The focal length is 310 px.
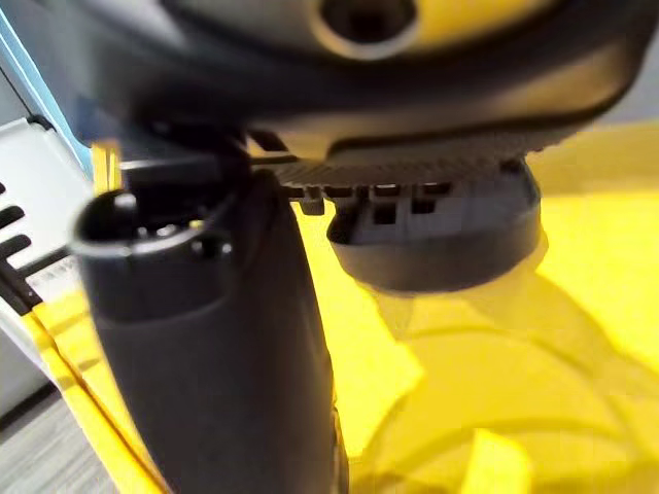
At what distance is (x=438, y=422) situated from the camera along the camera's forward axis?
0.12m

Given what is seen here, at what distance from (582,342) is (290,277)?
0.14 m

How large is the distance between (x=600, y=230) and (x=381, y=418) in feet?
0.55

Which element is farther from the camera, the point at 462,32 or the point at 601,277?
the point at 601,277

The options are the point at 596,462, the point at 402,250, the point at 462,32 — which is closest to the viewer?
the point at 462,32

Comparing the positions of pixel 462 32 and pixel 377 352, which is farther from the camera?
pixel 377 352

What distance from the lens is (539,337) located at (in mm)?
139

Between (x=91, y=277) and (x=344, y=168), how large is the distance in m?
0.05

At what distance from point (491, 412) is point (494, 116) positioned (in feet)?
0.37

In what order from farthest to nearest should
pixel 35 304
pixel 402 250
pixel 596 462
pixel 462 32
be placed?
pixel 35 304, pixel 402 250, pixel 596 462, pixel 462 32

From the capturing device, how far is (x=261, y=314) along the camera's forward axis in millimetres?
55

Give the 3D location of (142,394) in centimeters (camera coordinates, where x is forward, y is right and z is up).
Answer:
(5.2, -3.3, -2.4)

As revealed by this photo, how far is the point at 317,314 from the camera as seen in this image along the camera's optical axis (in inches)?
2.81

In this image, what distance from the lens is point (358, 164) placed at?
66mm

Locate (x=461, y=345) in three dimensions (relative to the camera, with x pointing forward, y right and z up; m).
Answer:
(0.147, 0.060, -0.044)

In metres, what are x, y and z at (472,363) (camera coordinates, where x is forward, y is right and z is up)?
(0.138, 0.061, -0.050)

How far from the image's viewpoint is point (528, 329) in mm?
143

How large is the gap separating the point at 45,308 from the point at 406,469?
0.46 metres

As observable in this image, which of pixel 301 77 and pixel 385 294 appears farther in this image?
pixel 385 294

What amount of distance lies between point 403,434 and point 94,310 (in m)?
0.12

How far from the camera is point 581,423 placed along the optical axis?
107 millimetres

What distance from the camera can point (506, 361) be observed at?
13.4 cm

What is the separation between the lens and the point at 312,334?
0.220 ft
